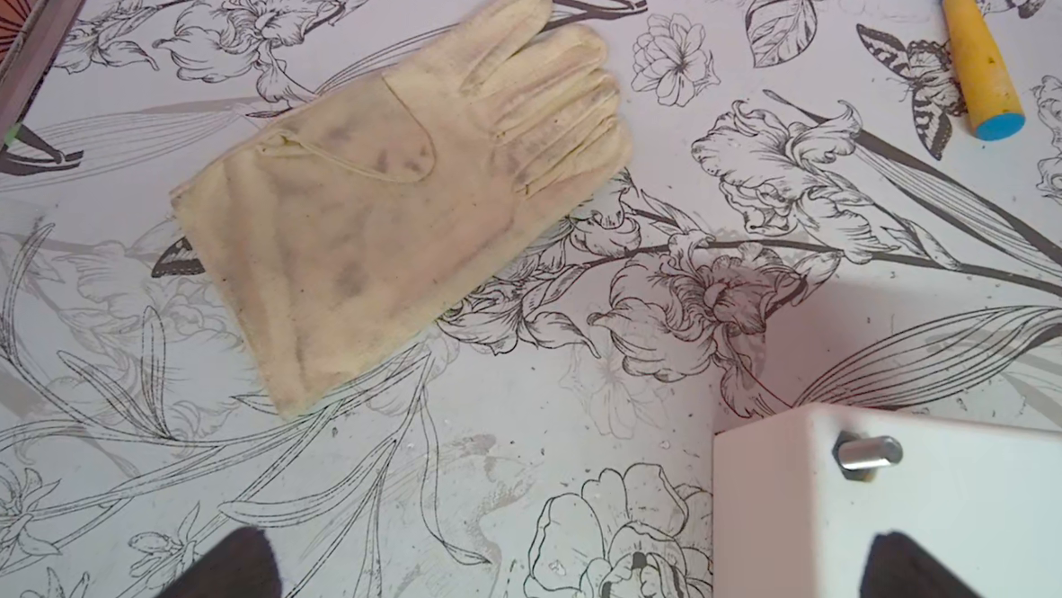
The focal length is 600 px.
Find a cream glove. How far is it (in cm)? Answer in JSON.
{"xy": [389, 194], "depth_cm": 32.2}
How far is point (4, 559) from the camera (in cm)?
25.5
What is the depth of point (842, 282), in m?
0.329
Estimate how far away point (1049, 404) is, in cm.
31.3
